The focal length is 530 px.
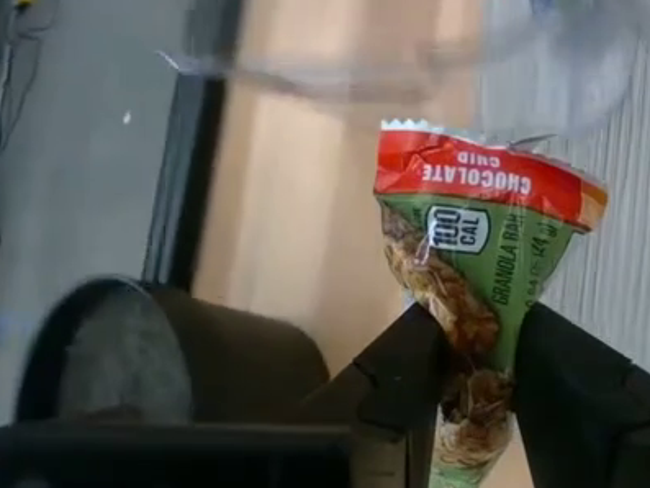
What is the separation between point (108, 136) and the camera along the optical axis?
1.89 m

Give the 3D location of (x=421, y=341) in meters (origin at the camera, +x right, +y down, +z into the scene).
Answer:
(0.015, 0.015, 0.082)

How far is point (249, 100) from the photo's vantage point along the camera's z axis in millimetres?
329

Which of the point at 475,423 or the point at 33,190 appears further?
the point at 33,190

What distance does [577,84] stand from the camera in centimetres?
20.7

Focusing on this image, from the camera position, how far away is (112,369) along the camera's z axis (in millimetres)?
227

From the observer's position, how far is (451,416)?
98 mm

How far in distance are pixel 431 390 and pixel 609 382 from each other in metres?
0.03

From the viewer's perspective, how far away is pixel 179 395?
0.647 feet

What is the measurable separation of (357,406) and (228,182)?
0.28m

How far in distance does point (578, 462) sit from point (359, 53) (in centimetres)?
25.6

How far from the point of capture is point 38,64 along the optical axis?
227.3 cm

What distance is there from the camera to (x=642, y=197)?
0.19 metres

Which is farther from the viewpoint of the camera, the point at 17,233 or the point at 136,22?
the point at 17,233

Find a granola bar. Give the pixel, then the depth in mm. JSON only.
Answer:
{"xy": [482, 266], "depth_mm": 90}

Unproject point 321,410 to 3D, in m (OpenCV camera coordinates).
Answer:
(0.000, 0.020, 0.064)

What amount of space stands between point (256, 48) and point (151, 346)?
0.20 m

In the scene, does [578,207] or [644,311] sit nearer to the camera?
[578,207]
